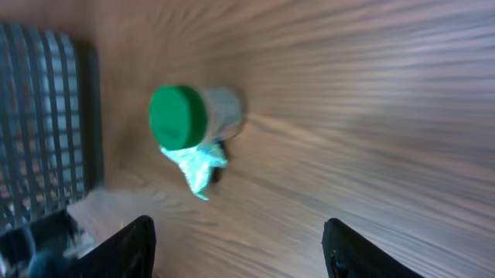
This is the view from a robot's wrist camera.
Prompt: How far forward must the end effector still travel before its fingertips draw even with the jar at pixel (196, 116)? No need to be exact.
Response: 15 cm

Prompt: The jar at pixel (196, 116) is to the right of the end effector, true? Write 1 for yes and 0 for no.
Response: 0

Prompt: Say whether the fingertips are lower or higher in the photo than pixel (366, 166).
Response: lower

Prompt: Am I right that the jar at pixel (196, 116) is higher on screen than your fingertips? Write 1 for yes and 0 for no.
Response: 1

